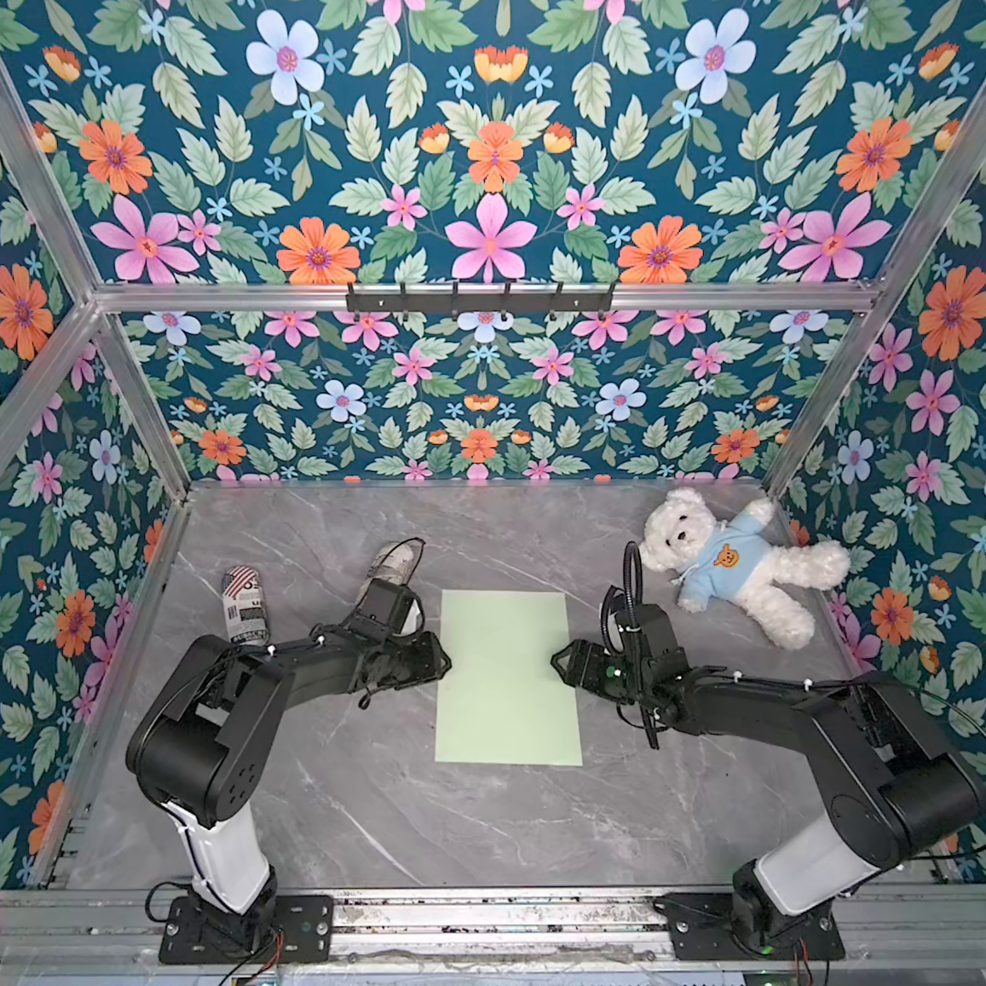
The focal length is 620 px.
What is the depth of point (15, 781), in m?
0.825
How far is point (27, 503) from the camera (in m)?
0.846
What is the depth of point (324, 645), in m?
0.654
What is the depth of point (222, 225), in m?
0.876
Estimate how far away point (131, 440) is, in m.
1.115
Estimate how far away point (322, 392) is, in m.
1.104
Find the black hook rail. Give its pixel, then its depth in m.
(402, 302), 0.936 m
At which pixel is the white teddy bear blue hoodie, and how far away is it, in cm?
(710, 556), 102.5 cm
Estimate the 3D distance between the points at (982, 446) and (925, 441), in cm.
9.0
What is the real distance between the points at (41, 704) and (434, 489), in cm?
72.9
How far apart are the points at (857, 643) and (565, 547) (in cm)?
50.1
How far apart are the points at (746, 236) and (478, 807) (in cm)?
89.1
